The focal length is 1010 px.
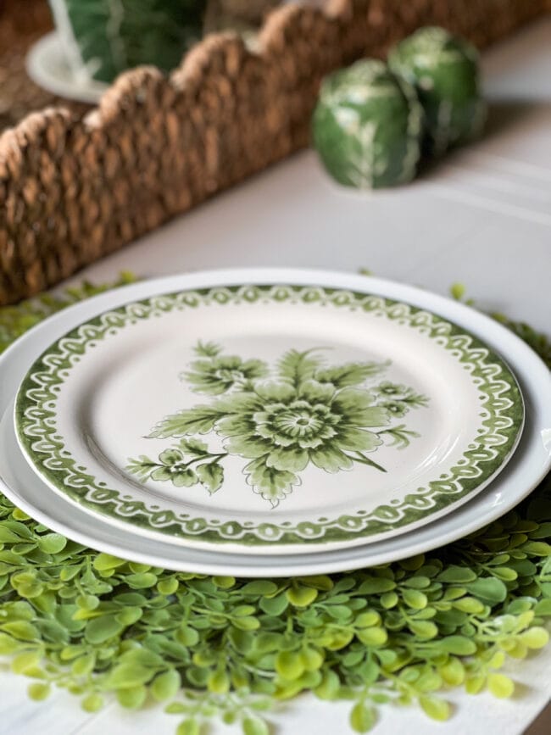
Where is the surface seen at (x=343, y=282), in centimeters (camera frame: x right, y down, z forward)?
(4, -5, 60)

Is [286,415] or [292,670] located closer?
[292,670]

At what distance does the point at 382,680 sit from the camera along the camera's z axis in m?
0.39

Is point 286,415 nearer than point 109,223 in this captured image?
Yes

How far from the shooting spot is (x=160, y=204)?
0.79 m

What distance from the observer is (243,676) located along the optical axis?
382mm

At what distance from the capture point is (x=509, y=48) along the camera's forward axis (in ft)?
3.77

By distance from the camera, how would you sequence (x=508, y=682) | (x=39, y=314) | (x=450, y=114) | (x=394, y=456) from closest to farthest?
(x=508, y=682) < (x=394, y=456) < (x=39, y=314) < (x=450, y=114)

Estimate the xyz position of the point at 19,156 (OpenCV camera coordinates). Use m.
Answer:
(-0.16, -0.14, 0.65)

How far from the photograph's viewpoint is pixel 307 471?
0.44 meters

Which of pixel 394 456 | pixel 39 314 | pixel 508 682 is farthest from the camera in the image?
pixel 39 314

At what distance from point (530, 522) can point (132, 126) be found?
43 cm

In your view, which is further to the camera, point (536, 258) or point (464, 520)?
point (536, 258)

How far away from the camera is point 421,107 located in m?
0.86

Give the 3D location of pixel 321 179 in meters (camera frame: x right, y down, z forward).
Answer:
(0.04, -0.16, 0.87)

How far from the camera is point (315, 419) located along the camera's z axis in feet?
1.58

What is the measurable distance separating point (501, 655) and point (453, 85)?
584mm

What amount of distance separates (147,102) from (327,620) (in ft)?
1.50

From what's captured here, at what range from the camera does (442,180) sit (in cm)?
86

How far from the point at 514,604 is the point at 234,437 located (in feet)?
0.48

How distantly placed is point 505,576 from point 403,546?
0.18ft

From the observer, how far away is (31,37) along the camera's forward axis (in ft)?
3.56

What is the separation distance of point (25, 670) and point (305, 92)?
631mm
